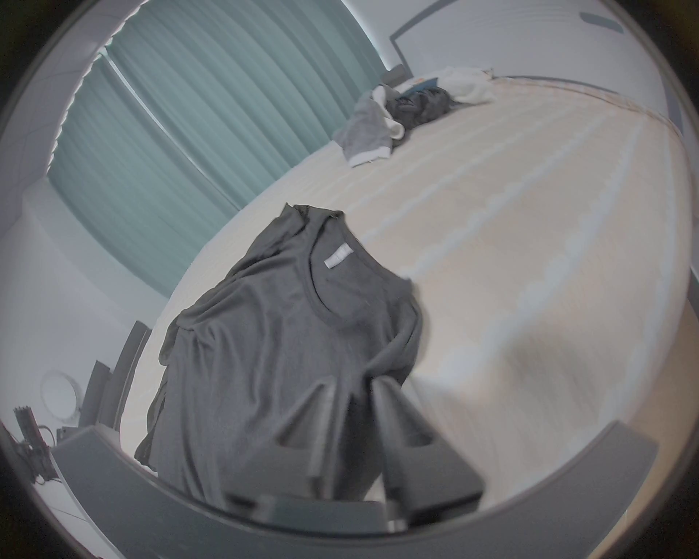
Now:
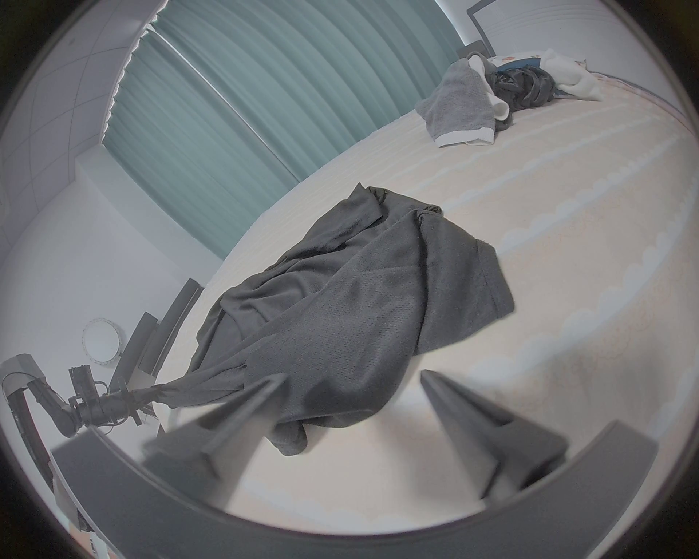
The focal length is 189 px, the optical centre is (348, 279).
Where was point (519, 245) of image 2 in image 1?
[390, 222]
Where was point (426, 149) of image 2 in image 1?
[341, 170]
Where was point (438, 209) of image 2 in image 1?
[341, 213]
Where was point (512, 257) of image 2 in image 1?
[385, 230]
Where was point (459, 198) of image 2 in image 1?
[357, 202]
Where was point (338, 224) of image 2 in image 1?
[272, 236]
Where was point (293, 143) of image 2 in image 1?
[231, 172]
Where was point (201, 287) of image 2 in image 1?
[149, 329]
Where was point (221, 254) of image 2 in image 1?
[166, 292]
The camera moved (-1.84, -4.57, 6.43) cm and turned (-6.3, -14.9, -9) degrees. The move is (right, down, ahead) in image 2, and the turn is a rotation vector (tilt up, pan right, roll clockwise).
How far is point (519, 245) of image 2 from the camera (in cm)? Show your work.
Same point in image 1: (390, 222)
Lens distortion: too large to triangulate
Depth ≈ 10.4 cm
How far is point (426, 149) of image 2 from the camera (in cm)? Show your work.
Same point in image 1: (341, 170)
Lens distortion: too large to triangulate
Depth ≈ 30.0 cm
